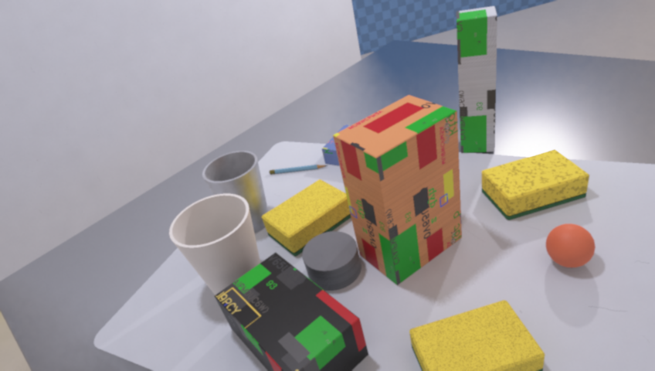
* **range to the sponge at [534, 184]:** 50.1 cm.
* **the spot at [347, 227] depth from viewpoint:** 55.7 cm.
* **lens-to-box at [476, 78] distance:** 56.7 cm.
